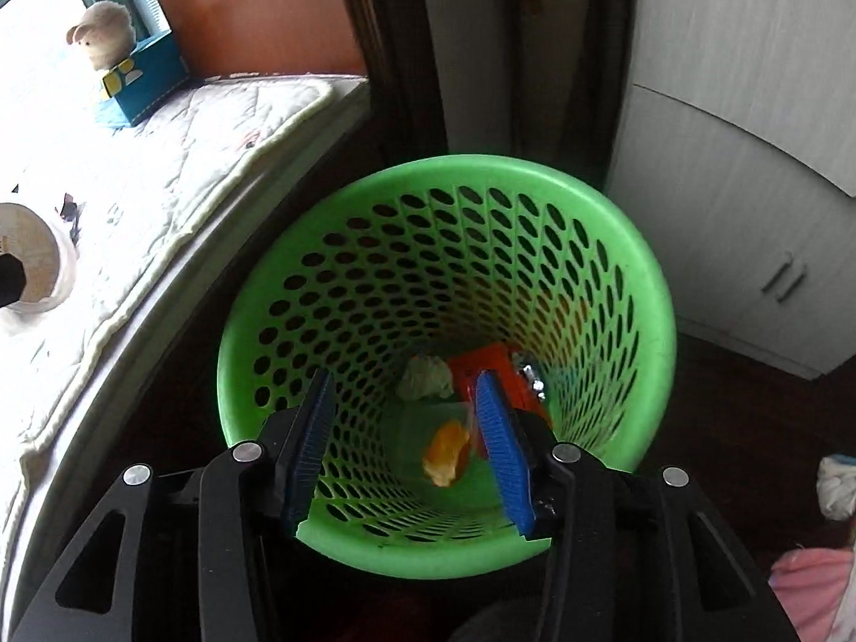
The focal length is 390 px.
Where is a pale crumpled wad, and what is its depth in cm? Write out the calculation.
Location: (426, 376)
Edges: (398, 380), (451, 375)
Size in the image = √((451 − 398)² + (380 − 375)²) = 53 px
Real size ≈ 5.6 cm
Distance from the camera = focal length × real size ÷ size in the image = 390 × 5.6 ÷ 53 = 41.2 cm
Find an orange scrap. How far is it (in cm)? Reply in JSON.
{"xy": [447, 453], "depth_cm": 34.4}
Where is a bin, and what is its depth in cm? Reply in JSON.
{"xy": [447, 179], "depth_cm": 28.5}
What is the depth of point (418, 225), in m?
0.319
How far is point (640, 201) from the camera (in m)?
0.483
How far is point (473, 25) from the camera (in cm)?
39.5
